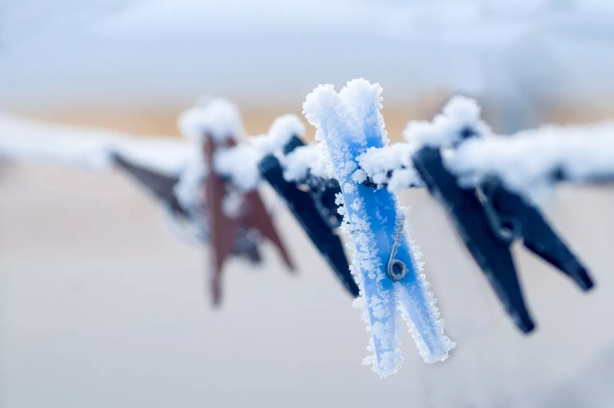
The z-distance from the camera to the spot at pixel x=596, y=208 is 31.3 centimetres.
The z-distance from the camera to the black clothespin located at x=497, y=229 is 18.4 centimetres.
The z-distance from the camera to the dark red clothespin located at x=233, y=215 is 27.7 centimetres.
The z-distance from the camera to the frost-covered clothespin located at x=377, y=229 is 18.5 centimetres.
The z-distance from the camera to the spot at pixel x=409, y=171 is 18.1 centimetres.
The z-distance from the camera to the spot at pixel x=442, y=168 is 17.9 centimetres.
